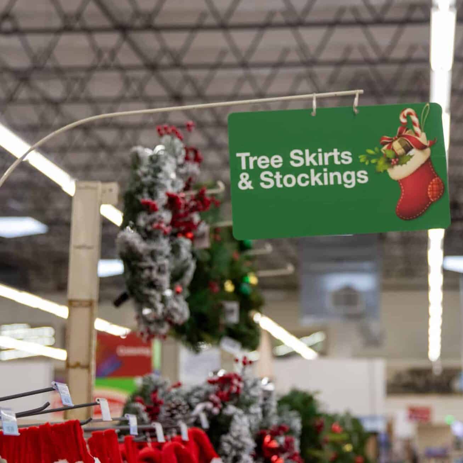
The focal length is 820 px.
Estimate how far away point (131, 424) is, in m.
3.33
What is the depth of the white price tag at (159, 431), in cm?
373.6
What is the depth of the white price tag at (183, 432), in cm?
399.2
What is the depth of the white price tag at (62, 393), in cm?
273.8
